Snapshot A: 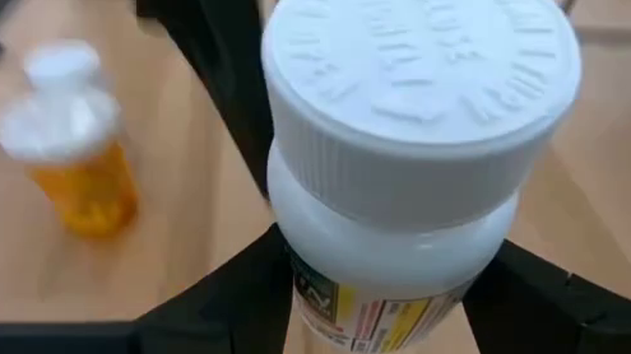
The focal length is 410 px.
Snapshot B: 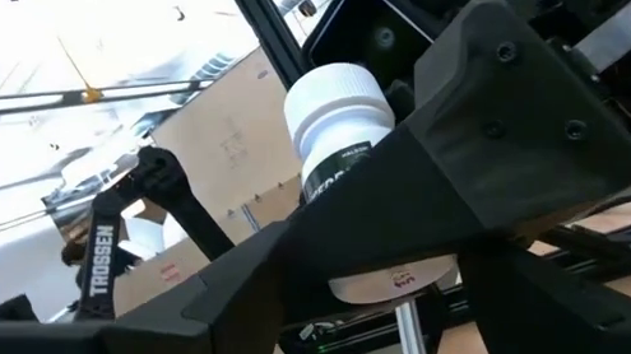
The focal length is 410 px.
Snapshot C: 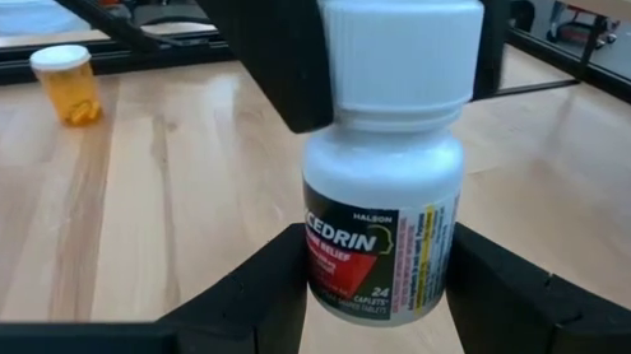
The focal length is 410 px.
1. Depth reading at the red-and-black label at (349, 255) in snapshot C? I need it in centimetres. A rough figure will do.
Measured from the camera, the red-and-black label at (349, 255) in snapshot C is 8 cm away.
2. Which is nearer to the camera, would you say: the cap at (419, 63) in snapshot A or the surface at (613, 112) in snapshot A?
From the camera's viewpoint, the closer of the cap at (419, 63) in snapshot A and the surface at (613, 112) in snapshot A is the cap at (419, 63) in snapshot A.
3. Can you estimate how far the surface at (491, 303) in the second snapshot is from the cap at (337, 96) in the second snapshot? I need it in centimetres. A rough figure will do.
A straight line from the cap at (337, 96) in the second snapshot to the surface at (491, 303) in the second snapshot would be 7 cm long.
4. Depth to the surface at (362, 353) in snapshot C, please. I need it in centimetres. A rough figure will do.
The depth of the surface at (362, 353) in snapshot C is 21 cm.
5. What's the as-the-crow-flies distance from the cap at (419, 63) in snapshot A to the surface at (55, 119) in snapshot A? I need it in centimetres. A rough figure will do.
The vector from the cap at (419, 63) in snapshot A to the surface at (55, 119) in snapshot A has a length of 17 cm.
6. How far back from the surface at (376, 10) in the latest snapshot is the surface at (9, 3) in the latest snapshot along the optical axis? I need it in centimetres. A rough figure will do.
From the camera, the surface at (9, 3) in the latest snapshot is more distant than the surface at (376, 10) in the latest snapshot by 172 cm.
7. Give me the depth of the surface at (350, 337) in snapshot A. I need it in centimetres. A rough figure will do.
The surface at (350, 337) in snapshot A lies at roughly 9 cm from the camera.
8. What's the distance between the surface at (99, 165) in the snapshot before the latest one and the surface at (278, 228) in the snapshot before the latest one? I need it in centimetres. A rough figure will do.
From the surface at (99, 165) in the snapshot before the latest one to the surface at (278, 228) in the snapshot before the latest one it is 402 cm.
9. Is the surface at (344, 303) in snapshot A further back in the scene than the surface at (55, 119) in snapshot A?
No
